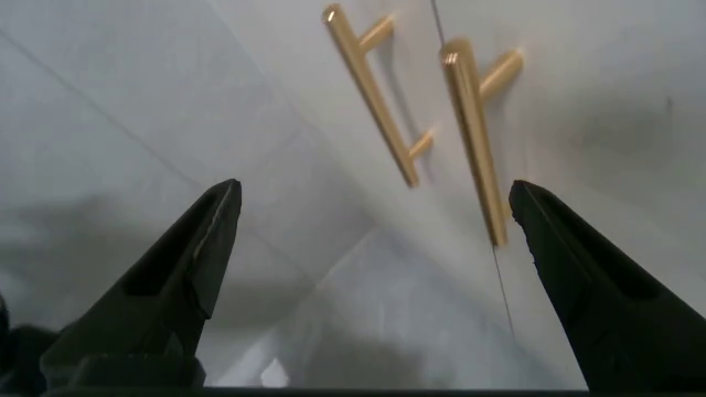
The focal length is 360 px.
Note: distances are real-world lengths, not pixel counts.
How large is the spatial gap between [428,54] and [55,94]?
488mm

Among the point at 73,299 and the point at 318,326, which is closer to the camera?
the point at 73,299

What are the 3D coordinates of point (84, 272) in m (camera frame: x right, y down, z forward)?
(-0.444, 0.124, 0.598)

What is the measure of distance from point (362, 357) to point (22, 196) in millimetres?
671

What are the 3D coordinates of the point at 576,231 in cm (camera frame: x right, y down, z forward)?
(6.1, 0.9, 9.8)

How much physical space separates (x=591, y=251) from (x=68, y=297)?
75.9 centimetres

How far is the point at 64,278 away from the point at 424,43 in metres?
0.680

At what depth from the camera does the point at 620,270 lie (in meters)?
0.085

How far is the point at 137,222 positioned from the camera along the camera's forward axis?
599 mm

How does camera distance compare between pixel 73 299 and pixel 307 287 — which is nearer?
pixel 73 299

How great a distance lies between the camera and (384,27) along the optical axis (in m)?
0.184

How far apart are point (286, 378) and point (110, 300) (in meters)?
0.895

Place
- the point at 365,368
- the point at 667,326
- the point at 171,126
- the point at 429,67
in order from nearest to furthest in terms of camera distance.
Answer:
the point at 667,326
the point at 429,67
the point at 171,126
the point at 365,368

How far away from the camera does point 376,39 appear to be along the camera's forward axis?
18.5 centimetres

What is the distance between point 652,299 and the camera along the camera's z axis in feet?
0.251

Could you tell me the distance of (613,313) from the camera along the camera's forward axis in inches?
3.02

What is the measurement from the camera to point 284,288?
88.5cm

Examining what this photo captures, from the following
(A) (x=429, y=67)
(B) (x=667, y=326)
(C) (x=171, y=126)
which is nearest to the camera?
(B) (x=667, y=326)

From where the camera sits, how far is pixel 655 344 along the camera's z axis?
2.62 inches

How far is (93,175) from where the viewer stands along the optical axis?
20.65 inches

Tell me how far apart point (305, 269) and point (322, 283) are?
0.283 feet

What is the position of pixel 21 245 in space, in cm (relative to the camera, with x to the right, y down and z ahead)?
(-48.2, 6.9, 52.6)

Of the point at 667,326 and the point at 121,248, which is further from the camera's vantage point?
the point at 121,248
